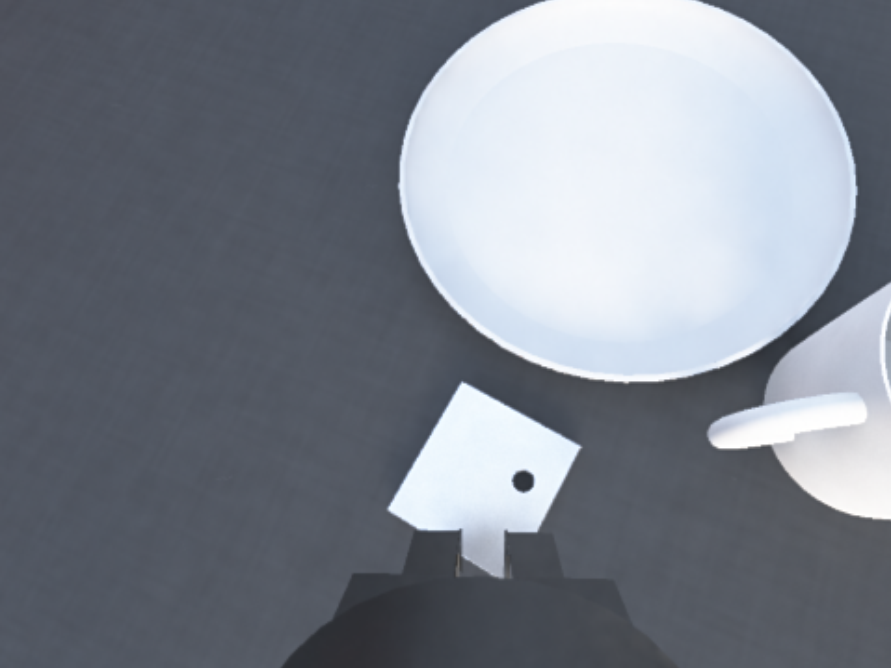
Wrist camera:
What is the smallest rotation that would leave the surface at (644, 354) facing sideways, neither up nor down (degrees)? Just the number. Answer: 72
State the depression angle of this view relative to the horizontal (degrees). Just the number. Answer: 71
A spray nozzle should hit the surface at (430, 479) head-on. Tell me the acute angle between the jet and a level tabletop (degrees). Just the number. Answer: 90
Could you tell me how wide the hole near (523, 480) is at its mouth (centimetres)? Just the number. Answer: 1.0
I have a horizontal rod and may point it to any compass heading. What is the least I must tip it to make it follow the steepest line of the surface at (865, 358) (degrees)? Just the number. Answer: 89
